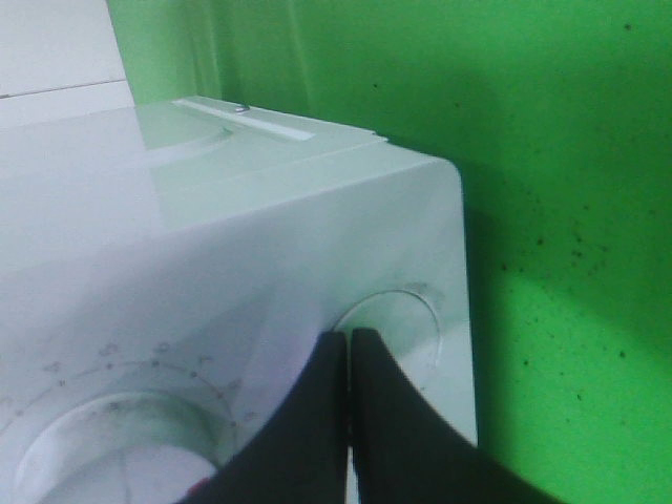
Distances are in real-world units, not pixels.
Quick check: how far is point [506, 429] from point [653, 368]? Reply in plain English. The distance of point [506, 429] from point [653, 368] is about 0.059 m.
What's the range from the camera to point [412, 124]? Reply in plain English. In camera coordinates, point [412, 124] has a depth of 0.170 m.
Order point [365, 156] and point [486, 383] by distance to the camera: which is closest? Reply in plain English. Looking at point [365, 156] and point [486, 383], the camera sits closer to point [365, 156].
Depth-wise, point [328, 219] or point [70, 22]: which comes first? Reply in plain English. Of point [328, 219] and point [70, 22], the camera is closer to point [328, 219].
